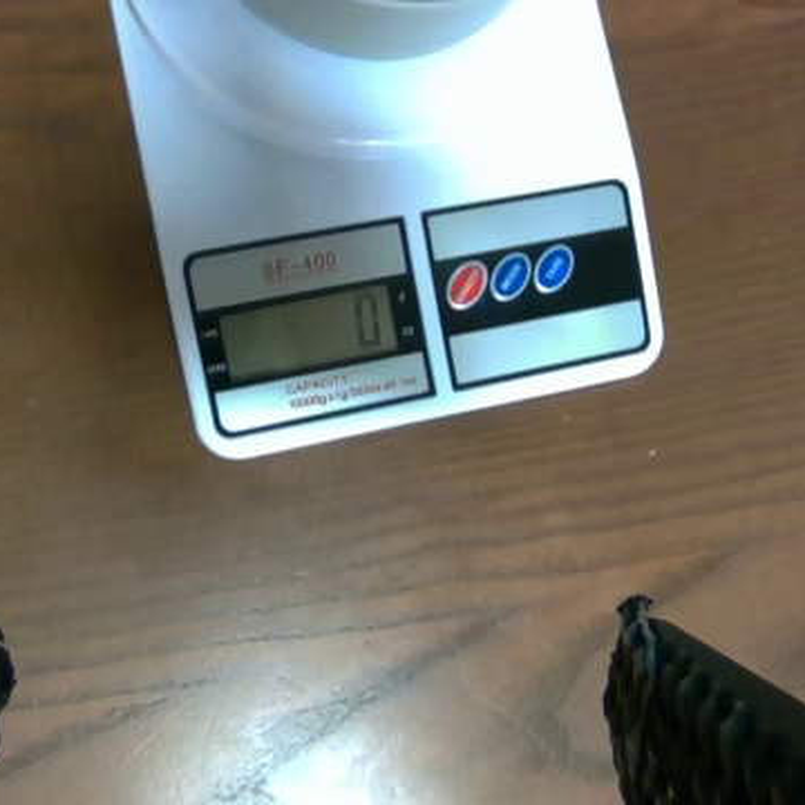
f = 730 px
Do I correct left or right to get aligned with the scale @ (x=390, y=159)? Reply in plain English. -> Going by the photo, right.
